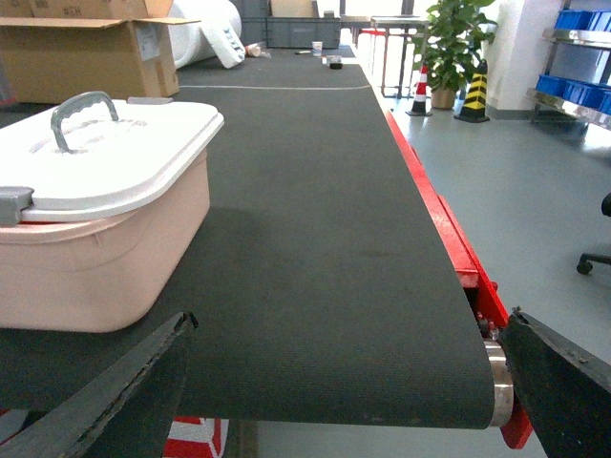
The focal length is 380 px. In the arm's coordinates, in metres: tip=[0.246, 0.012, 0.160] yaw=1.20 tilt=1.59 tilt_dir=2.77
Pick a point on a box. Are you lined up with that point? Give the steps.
Box: at (96, 268)
Spot straight below the gripper: below the picture
Offset right in the picture ≈ -0.196 m
Offset up in the picture ≈ 0.191 m
Picture right, in the arm's axes = (cos(yaw), sin(yaw)) = (cos(1.20), sin(1.20)) = (0.362, 0.932)
Picture up, in the arm's axes = (-sin(yaw), cos(yaw)) = (-0.932, 0.362)
Move = offset right × picture right + offset up × picture up = -0.196 × (0.362, 0.932) + 0.191 × (-0.932, 0.362) = (-0.249, -0.114) m
Goal = tip + move = (0.246, 0.012) + (-0.249, -0.114) = (-0.003, -0.102) m
Length of the move = √((-0.249)² + (-0.114)²) = 0.274 m
Lined up (within 0.02 m)? 0.274 ≥ 0.02, so no
